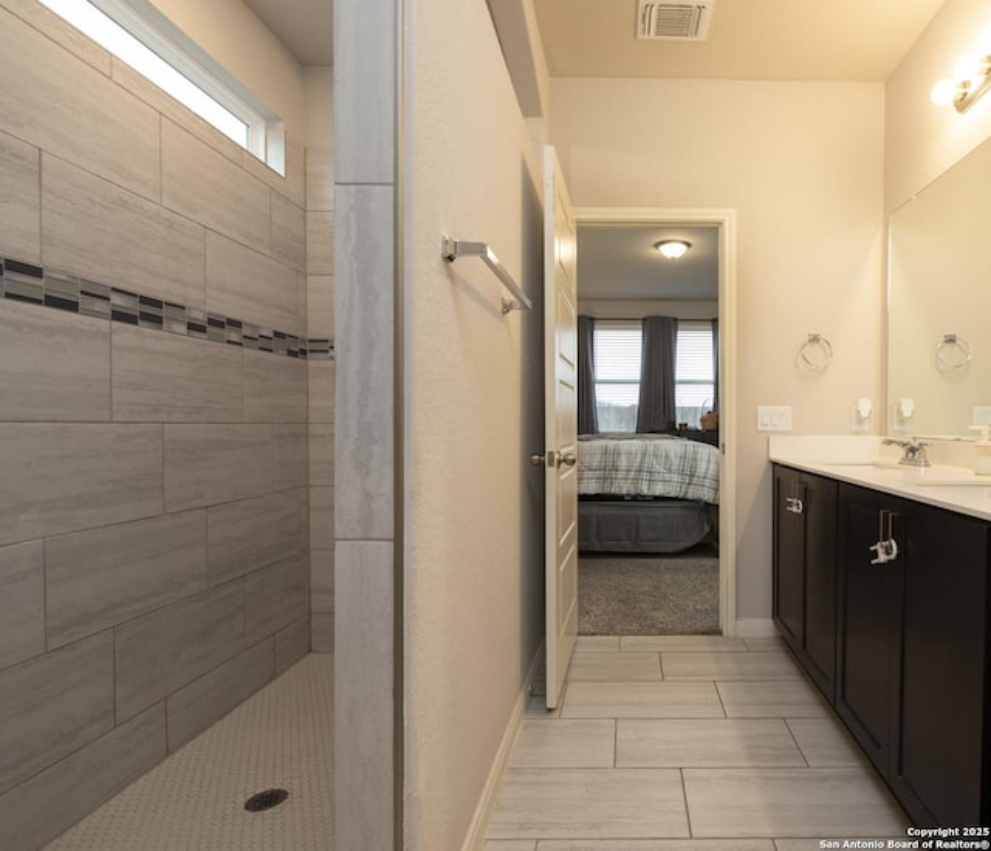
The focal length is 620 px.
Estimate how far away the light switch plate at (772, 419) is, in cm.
296.3
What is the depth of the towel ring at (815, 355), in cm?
295.1
